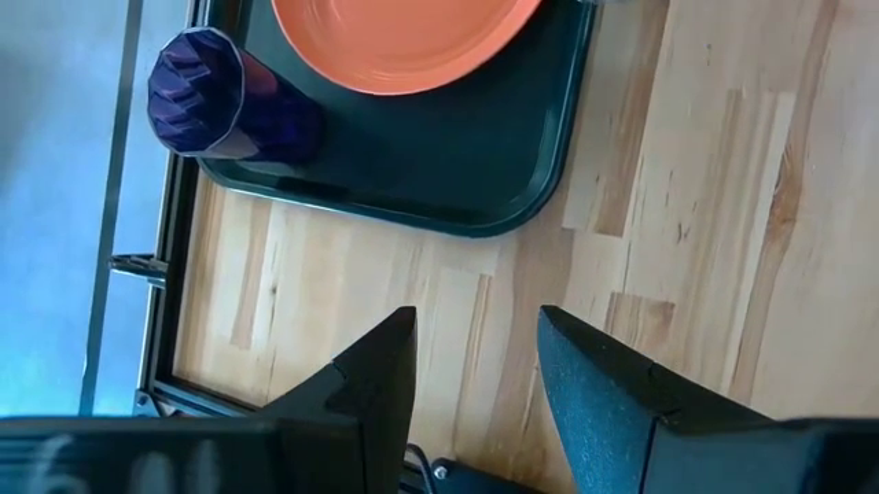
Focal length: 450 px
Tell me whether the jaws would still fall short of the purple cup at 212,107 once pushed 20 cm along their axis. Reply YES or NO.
YES.
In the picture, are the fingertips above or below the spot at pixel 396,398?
Above.
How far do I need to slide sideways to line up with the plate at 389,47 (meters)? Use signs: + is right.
-0.056
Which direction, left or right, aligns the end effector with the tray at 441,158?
left
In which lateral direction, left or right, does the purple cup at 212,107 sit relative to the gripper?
left
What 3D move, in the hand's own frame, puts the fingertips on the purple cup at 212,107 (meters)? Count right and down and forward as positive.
-0.191, -0.043, 0.265
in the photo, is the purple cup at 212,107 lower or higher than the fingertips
Higher.
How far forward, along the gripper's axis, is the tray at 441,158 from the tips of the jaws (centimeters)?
27.5
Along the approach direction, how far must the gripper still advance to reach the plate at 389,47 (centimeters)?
31.5
